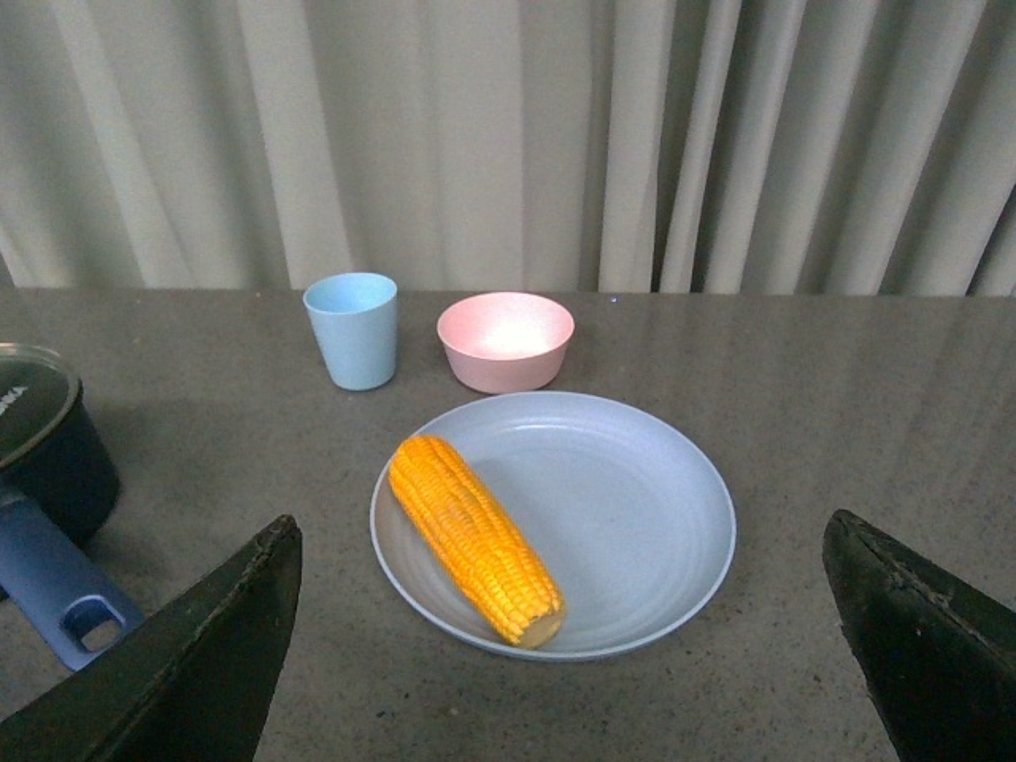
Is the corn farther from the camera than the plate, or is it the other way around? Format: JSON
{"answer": "plate"}
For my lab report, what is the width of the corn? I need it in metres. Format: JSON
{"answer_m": 0.046}
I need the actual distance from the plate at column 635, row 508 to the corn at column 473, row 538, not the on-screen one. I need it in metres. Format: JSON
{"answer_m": 0.131}
